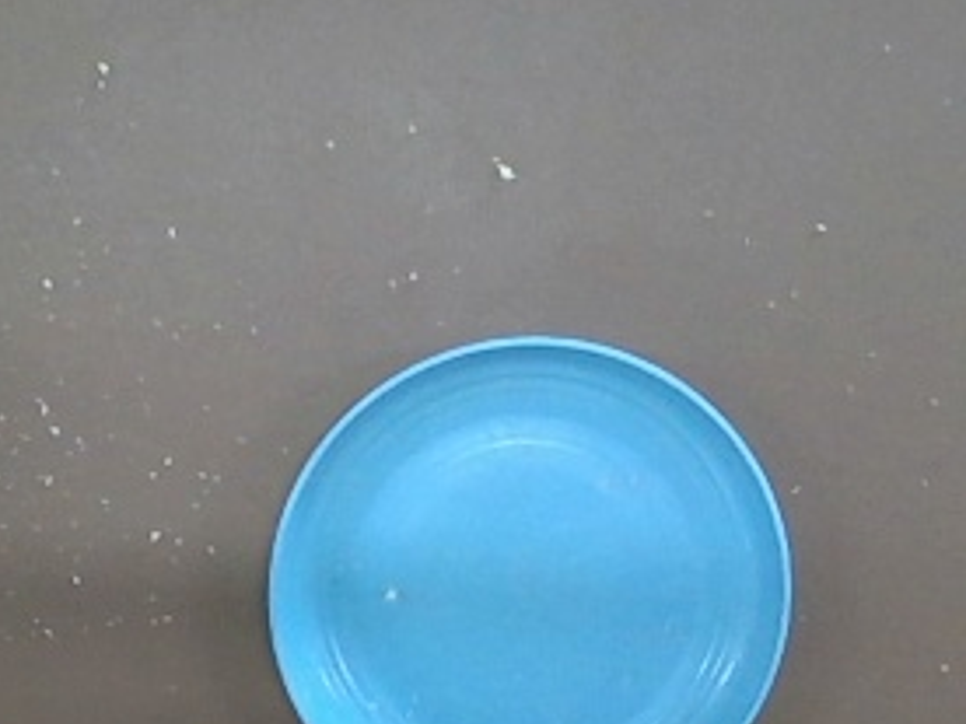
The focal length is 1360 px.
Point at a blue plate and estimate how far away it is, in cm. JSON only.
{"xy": [530, 578], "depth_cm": 53.2}
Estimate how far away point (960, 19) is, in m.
0.50
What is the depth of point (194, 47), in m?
0.50
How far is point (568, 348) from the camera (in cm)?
49.8
